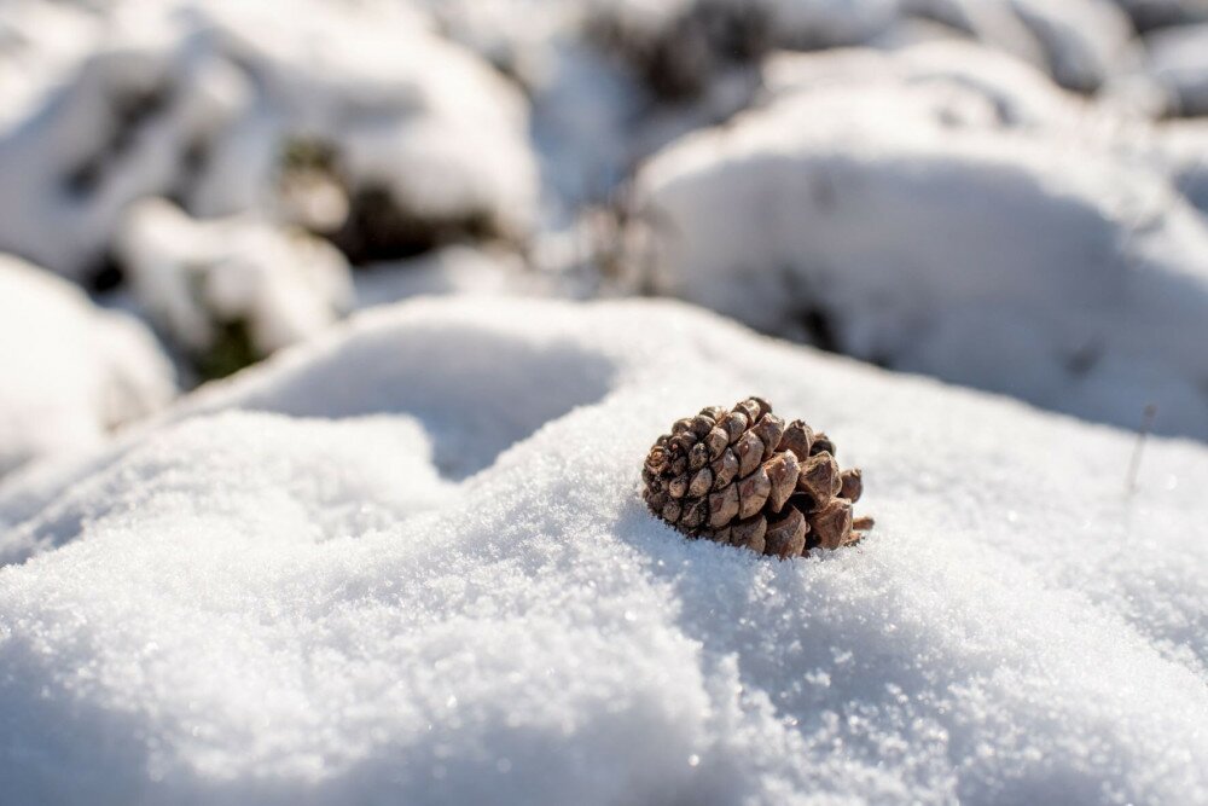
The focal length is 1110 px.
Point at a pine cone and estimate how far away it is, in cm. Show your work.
Location: (753, 482)
Endpoints: (646, 456), (871, 519)
Size in the image = √((871 - 646)² + (519 - 456)²) = 234 px
Actual size ≈ 5.5 cm
Distance from the camera = focal length · actual size / size in the image = 1110 · 5.5 / 234 = 26.1 cm
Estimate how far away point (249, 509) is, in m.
0.289
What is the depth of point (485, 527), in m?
0.261
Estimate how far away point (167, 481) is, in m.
0.296
